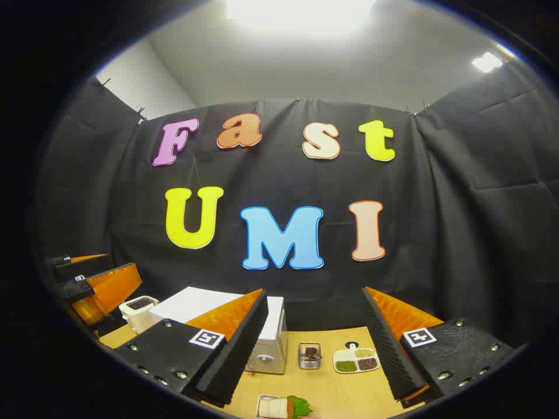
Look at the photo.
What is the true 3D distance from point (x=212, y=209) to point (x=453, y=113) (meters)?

1.292

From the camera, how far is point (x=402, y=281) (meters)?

0.668

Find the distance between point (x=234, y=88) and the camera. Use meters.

1.701

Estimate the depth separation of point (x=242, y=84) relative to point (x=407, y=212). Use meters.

0.920

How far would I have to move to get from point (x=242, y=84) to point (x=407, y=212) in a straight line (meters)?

2.160

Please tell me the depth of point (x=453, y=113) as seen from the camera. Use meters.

0.490

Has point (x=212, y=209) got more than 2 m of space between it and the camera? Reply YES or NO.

NO

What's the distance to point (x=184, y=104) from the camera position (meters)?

1.732

